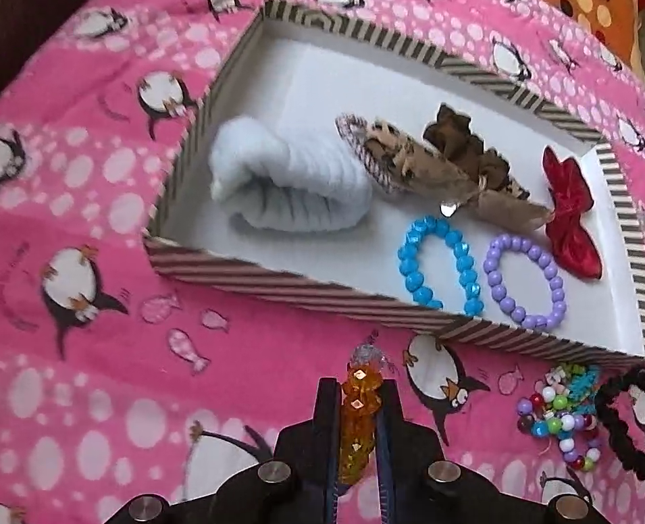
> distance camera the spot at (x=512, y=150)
About 31.2 centimetres from the camera.
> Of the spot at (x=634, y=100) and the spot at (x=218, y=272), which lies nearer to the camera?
That's the spot at (x=218, y=272).
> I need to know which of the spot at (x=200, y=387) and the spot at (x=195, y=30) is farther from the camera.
The more distant is the spot at (x=195, y=30).
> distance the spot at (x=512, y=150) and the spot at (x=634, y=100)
Best guess: 33.7 centimetres.
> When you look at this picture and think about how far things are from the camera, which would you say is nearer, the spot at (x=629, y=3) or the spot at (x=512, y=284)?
The spot at (x=512, y=284), by the look of it.
